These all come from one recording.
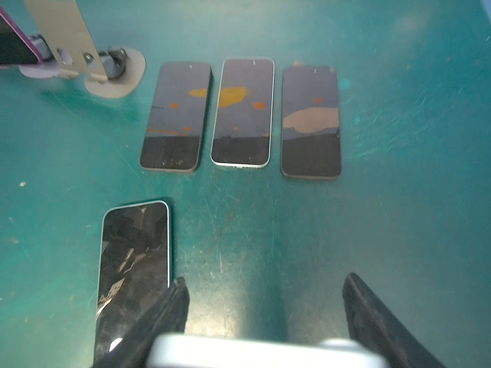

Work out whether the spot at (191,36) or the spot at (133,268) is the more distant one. The spot at (191,36)
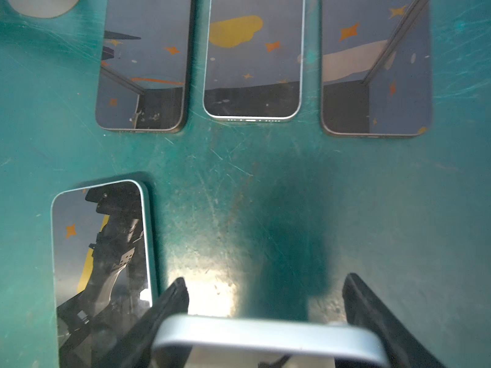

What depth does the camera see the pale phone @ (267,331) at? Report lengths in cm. 6.3 cm
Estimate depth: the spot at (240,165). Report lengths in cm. 14.9 cm
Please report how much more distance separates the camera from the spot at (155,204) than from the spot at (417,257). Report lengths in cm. 3.3 cm
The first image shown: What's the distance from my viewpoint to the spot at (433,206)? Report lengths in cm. 21.6 cm
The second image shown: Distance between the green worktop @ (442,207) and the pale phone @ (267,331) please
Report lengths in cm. 13.8 cm
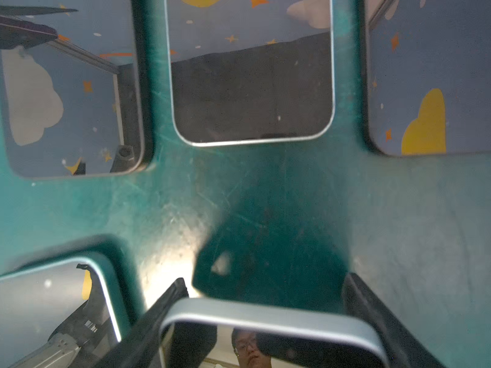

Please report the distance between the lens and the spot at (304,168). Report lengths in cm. 9.3 cm
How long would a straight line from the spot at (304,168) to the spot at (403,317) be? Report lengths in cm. 7.8 cm
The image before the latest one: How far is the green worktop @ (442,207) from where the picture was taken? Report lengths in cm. 12.5 cm
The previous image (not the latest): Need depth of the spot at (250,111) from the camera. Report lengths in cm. 14.5 cm
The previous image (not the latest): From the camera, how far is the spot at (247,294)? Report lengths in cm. 14.5 cm
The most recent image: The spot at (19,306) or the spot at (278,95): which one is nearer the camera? The spot at (278,95)
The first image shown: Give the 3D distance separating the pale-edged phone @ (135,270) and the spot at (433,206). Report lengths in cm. 32.6 cm
